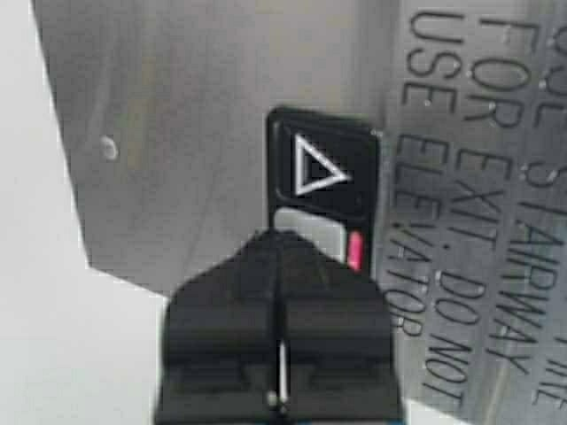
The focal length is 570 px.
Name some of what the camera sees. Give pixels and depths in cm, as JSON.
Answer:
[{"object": "brushed metal plate", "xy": [205, 133], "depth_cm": 18.6}, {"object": "call button", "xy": [319, 189], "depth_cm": 17.2}]

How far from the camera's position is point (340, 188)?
16.8 cm

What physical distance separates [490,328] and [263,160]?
0.085 m

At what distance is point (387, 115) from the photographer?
150mm

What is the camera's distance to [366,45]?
0.479 ft

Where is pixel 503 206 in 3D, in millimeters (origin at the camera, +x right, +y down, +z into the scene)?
(51, 2, 145)

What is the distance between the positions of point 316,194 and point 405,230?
2.9 cm

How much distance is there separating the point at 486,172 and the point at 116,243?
0.517ft

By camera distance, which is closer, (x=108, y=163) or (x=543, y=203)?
(x=543, y=203)

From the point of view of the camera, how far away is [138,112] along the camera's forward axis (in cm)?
19.6

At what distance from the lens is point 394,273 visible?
172mm

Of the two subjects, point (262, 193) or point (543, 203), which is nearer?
point (543, 203)

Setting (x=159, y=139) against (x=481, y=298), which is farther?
(x=159, y=139)

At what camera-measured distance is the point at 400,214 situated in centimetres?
16.2

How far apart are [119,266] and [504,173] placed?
0.552 feet

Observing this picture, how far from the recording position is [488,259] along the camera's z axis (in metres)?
0.154

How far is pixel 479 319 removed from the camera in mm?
164

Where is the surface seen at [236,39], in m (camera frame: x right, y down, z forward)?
(-0.020, -0.047, 0.165)
